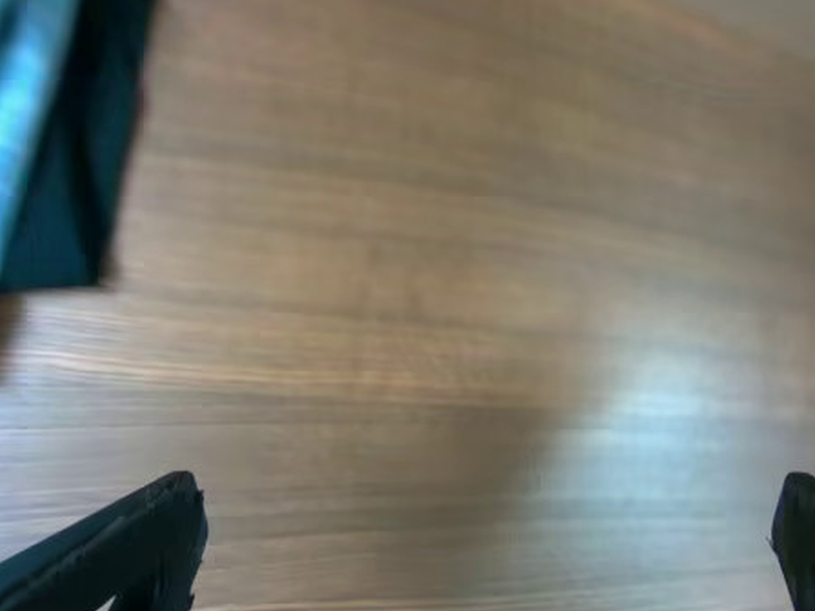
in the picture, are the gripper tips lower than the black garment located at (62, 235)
Yep

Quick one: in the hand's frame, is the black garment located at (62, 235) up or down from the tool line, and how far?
3.3 centimetres down

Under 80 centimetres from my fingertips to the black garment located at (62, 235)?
Yep

